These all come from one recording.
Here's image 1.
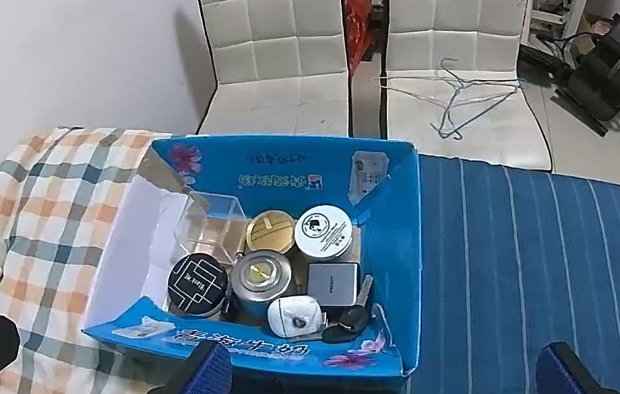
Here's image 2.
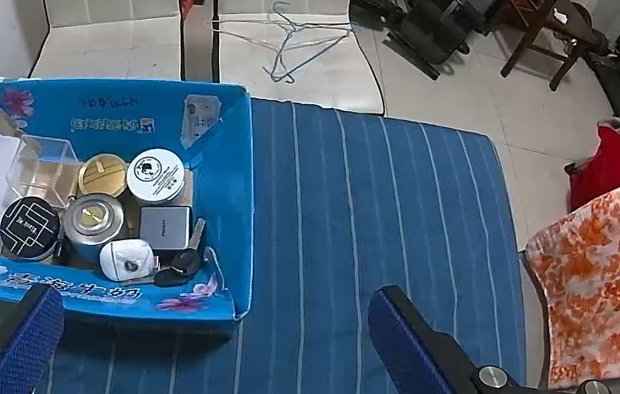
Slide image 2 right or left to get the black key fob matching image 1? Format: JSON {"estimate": "right"}
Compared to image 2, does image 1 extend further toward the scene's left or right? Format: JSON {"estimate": "left"}
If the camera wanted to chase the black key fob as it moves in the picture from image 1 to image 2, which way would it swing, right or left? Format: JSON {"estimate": "left"}
